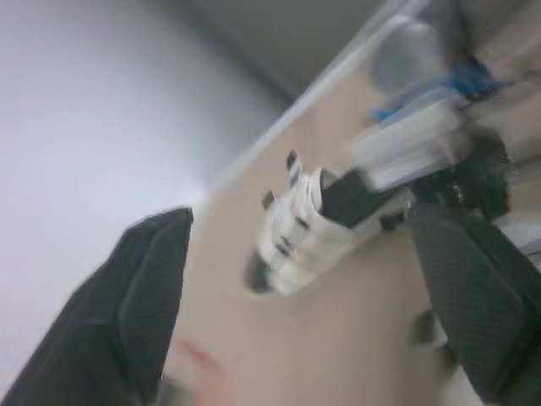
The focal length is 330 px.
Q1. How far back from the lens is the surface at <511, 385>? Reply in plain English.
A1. Looking through the camera, the surface at <511, 385> is about 2.4 inches away.

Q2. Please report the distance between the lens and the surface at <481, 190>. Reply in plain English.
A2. From the lens, the surface at <481, 190> is about 6.8 inches away.

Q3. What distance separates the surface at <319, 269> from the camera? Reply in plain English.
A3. The z-distance from the camera to the surface at <319, 269> is 12.1 inches.

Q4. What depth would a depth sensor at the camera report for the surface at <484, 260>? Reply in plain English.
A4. The range from the camera to the surface at <484, 260> is 2.6 inches.

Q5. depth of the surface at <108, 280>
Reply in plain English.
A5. The camera sees the surface at <108, 280> at a depth of 2.5 inches.

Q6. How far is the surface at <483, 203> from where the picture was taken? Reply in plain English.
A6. Judging by eye, the surface at <483, 203> is 7.0 inches from the camera.

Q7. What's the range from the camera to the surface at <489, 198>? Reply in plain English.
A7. The surface at <489, 198> appears at a camera distance of 6.9 inches.

